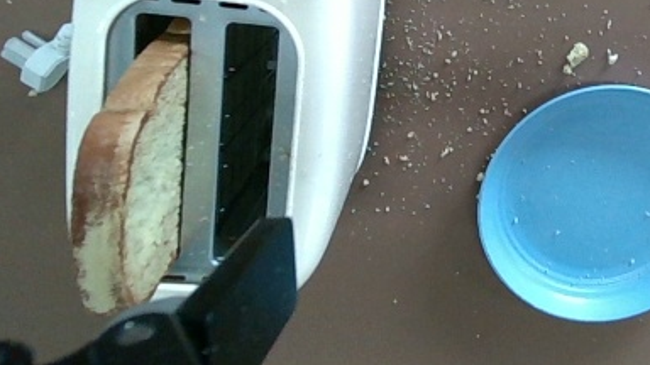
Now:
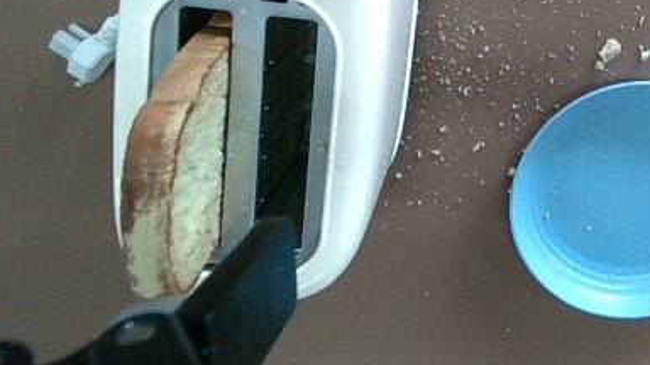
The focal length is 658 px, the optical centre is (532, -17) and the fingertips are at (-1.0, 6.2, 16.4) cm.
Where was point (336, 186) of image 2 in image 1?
[298, 194]
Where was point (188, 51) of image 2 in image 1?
[145, 59]
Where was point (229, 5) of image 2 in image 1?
[188, 12]
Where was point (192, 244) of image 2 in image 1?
[148, 256]
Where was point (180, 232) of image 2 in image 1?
[134, 244]
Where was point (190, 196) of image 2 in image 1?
[147, 207]
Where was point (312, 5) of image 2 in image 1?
[273, 12]
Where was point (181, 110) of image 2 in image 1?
[136, 119]
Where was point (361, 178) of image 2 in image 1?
[324, 185]
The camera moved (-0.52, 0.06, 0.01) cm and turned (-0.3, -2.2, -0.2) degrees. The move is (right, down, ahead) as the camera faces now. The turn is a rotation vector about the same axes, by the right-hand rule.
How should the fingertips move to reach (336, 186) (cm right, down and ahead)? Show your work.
Match in image 1: (298, 194)
Lens distortion: small
With the camera's turn undone = (298, 194) rotated by (0.3, 2.2, 0.2) degrees = (326, 187)
Disparity in x = 326 − 336 = -10 px
Pixels from centre = 326 − 532 = -206 px
Depth = (focal length × move right − pixels from centre × move ahead) / disparity = (658 × (-0.52) − (-206) × 0.01) / (-10) = (-342.16 − (-2.06)) / (-10) = -340.1 / (-10) = 34.0 cm
Right of the camera = (x − centre x) × depth / focal length = (336 − 532) × 34.0 / 658 = -10.1 cm
Down from the camera = (y − centre y) × depth / focal length = (186 − (-17)) × 34.0 / 658 = 10.5 cm
Offset = (right, down, depth) − fingertips = (-10.1, 10.5, 34.0) − (-1.0, 6.2, 16.4) = (-9.1, 4.3, 17.6) cm
Would closing now pinch that exact spot? no
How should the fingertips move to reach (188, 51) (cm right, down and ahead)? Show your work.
Match in image 1: (145, 59)
Lens distortion: small, but the parallax is too slight for a reliable depth
Depth by eye ≈ 30.4 cm
Right of the camera = (x − centre x) × depth / focal length = (188 − 532) × 30.4 / 658 = -15.9 cm
Down from the camera = (y − centre y) × depth / focal length = (51 − (-17)) × 30.4 / 658 = 3.1 cm
Offset = (right, down, depth) − fingertips = (-15.9, 3.1, 30.4) − (-1.0, 6.2, 16.4) = (-14.9, -3.1, 14.0) cm
Would closing now pinch that exact spot? no
